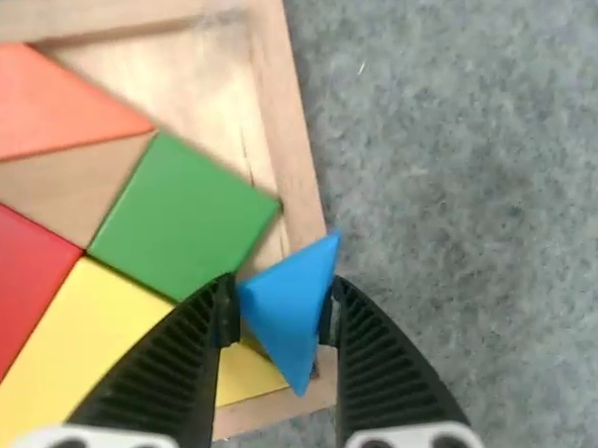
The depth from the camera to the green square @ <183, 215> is 14 cm.
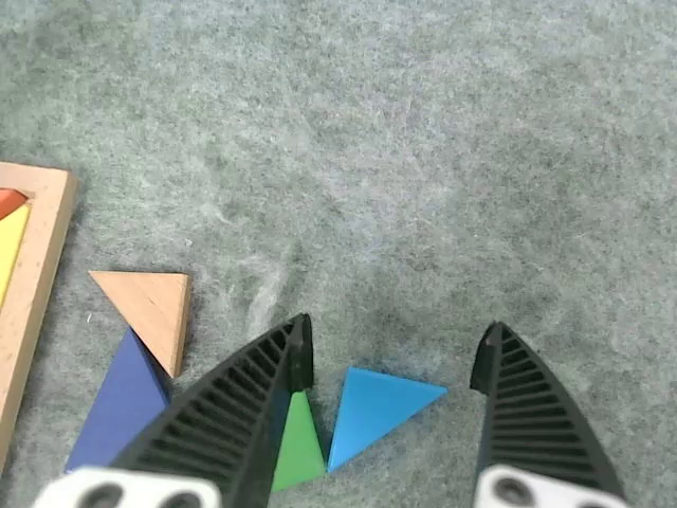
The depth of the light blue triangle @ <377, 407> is 17 cm.
